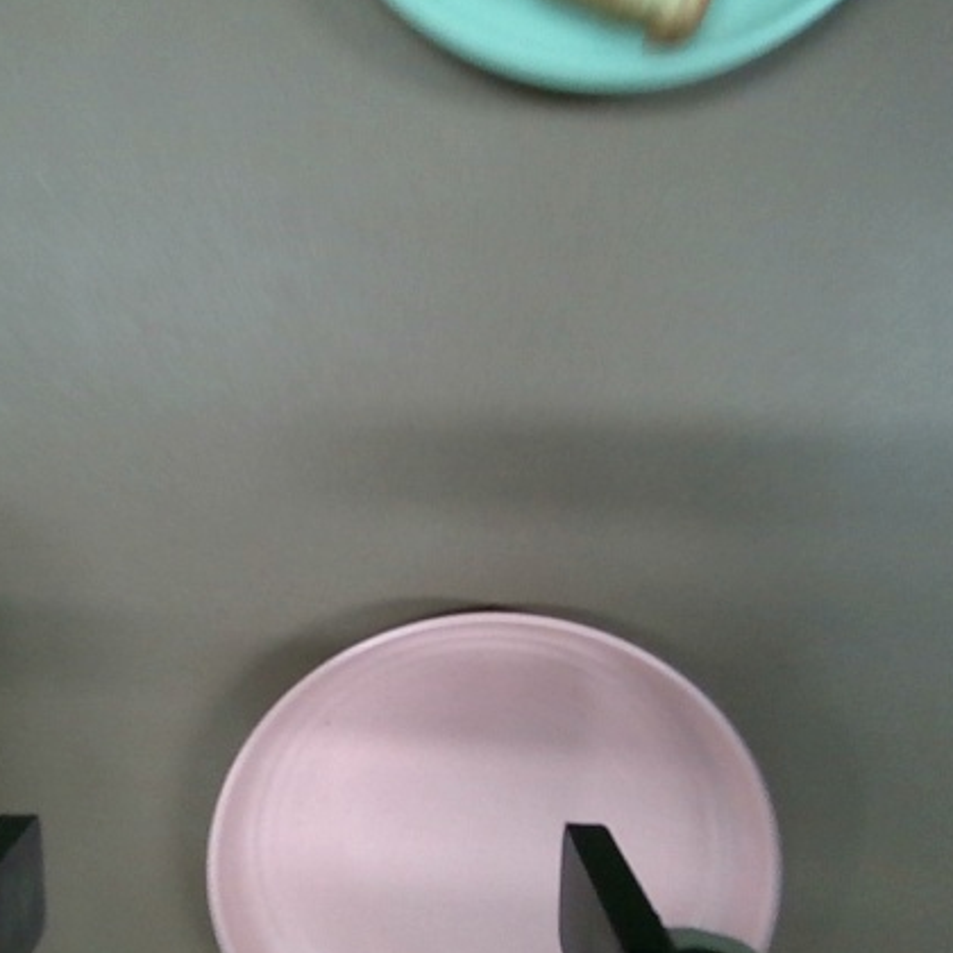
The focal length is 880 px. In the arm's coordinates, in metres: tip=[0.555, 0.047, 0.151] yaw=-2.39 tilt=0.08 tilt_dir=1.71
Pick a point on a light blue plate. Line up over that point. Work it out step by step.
Light blue plate: at (516, 30)
Spot straight below the gripper: (349, 652)
Offset right in the picture ≈ 0.057 m
Offset up in the picture ≈ 0.200 m
Picture right, in the arm's axes = (cos(yaw), sin(yaw)) = (cos(-2.39), sin(-2.39)) = (-0.731, -0.683)
Picture up, in the arm's axes = (-sin(yaw), cos(yaw)) = (0.683, -0.731)
Move = offset right * picture right + offset up * picture up = 0.057 * (-0.731, -0.683) + 0.200 * (0.683, -0.731) = (0.095, -0.185) m
Target = tip + move = (0.555, 0.047) + (0.095, -0.185) = (0.650, -0.138) m
Length of the move = sqrt(0.095^2 + (-0.185)^2) = 0.208 m
Lined up to begin with (within 0.02 m)? 0.208 >= 0.02, so no
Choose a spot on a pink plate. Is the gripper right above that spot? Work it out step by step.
Pink plate: at (393, 811)
Spot straight below the gripper: (349, 652)
Offset right in the picture ≈ 0.014 m
Offset up in the picture ≈ -0.067 m
Picture right, in the arm's axes = (cos(yaw), sin(yaw)) = (cos(-2.39), sin(-2.39)) = (-0.731, -0.683)
Picture up, in the arm's axes = (-sin(yaw), cos(yaw)) = (0.683, -0.731)
Move = offset right * picture right + offset up * picture up = 0.014 * (-0.731, -0.683) + (-0.067) * (0.683, -0.731) = (-0.056, 0.039) m
Target = tip + move = (0.555, 0.047) + (-0.056, 0.039) = (0.499, 0.086) m
Length of the move = sqrt((-0.056)^2 + 0.039^2) = 0.068 m
Lined up (within 0.02 m)? 0.068 >= 0.02, so no
